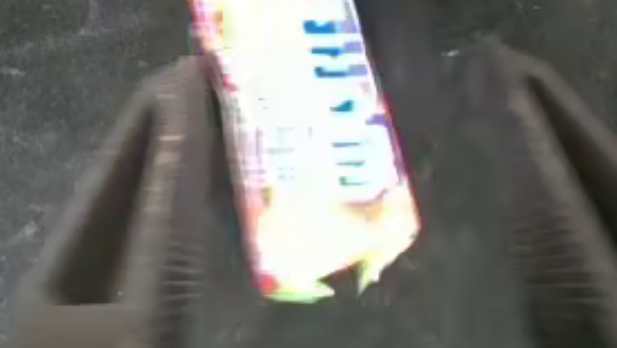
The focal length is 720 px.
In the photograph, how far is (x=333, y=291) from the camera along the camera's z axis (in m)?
0.16

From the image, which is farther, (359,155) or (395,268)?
(395,268)

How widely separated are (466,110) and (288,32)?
5.5 cm

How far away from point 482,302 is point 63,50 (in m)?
0.11

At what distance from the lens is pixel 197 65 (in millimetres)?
122

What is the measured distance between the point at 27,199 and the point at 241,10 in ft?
0.17

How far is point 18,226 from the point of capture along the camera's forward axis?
0.428 ft

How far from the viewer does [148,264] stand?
8.2 cm

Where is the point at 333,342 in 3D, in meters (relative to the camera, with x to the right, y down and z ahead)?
(0.005, 0.036, 0.161)

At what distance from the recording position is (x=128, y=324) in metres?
0.07

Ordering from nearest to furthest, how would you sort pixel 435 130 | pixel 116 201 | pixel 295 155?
pixel 116 201
pixel 295 155
pixel 435 130

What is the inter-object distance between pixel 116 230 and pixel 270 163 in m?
0.04

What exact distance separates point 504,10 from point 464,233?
0.05 meters

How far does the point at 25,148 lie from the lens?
0.418ft

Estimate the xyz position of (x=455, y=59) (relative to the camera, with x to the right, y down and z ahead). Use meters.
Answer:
(0.032, -0.025, 0.156)

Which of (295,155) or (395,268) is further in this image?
(395,268)

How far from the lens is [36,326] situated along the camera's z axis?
75 millimetres

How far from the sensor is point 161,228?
87mm

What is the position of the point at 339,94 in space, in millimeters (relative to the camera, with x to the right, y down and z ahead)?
(5, -14, 127)

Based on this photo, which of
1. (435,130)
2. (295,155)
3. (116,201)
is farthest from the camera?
(435,130)

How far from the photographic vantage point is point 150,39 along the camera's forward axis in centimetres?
13.1

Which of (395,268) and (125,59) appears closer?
(125,59)
